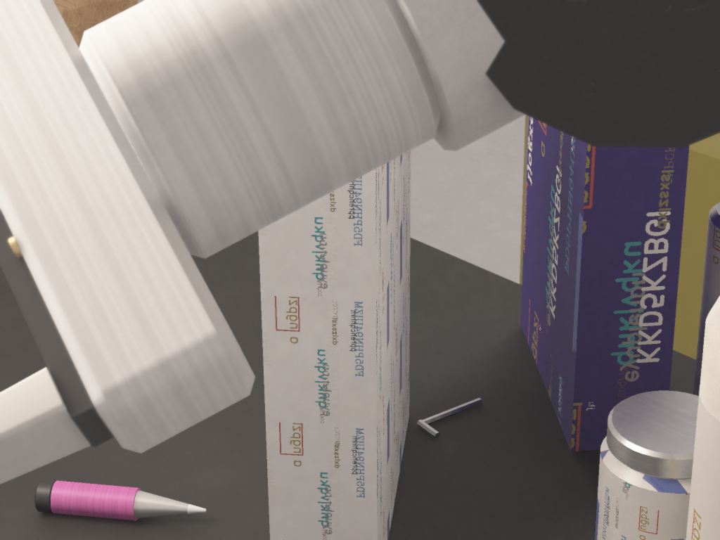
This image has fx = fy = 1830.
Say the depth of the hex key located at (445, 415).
111.7 cm
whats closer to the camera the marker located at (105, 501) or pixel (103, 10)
the marker located at (105, 501)
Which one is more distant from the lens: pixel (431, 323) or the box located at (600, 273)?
pixel (431, 323)
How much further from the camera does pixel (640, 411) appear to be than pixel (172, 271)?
53.0 cm
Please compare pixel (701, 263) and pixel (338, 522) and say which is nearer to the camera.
pixel (338, 522)
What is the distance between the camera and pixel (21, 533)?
101.6 cm
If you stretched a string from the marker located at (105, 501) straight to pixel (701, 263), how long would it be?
123.5 cm
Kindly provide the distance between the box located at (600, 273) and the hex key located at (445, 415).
14.8 cm
